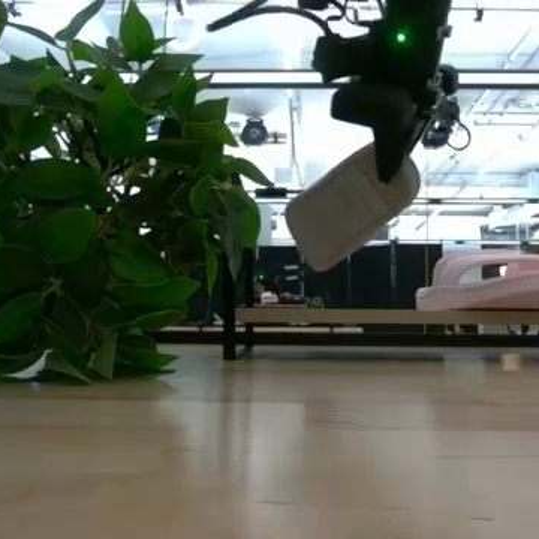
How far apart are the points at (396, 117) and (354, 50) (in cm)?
9.5
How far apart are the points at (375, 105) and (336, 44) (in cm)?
8.6
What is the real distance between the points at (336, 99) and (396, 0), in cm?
9.7
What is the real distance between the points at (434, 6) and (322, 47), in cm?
9.7
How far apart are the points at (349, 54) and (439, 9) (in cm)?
8.1
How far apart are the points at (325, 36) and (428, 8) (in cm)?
8.8
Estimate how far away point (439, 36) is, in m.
0.403
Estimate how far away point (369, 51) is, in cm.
42.6
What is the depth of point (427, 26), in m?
0.399
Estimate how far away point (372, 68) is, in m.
0.431
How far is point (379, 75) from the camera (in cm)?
43.5
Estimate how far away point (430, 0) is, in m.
0.391
